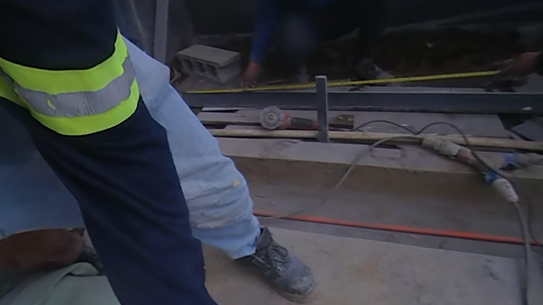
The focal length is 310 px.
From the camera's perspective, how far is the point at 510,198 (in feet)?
3.035

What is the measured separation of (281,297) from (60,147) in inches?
30.24

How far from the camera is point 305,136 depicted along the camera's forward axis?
50.72 inches

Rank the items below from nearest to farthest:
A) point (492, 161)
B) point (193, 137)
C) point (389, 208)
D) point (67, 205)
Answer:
point (67, 205) < point (193, 137) < point (492, 161) < point (389, 208)

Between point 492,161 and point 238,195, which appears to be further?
point 492,161

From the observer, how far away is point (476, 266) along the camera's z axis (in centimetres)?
84.4

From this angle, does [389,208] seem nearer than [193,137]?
No

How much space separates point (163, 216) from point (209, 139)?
25.0 cm

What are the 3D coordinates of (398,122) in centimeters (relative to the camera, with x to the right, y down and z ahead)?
(57.0, -13.7, 137.3)

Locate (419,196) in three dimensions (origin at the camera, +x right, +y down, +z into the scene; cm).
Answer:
(55.7, 16.6, 114.7)

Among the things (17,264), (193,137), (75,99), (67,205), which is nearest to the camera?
(75,99)

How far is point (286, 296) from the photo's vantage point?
2.769 feet

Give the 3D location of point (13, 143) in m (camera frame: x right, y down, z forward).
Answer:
(-0.269, -0.009, 0.319)

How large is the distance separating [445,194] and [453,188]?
0.038m

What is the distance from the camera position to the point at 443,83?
55.10 inches

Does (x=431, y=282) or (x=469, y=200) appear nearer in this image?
(x=431, y=282)

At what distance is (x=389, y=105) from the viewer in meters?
1.393

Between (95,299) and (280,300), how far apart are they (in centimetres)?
46.4

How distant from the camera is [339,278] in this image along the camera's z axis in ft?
2.875

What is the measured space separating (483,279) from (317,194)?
0.613m

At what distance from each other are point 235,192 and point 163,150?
26.0 cm

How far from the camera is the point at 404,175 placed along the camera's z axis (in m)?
1.118

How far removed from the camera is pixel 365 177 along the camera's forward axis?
3.896 feet
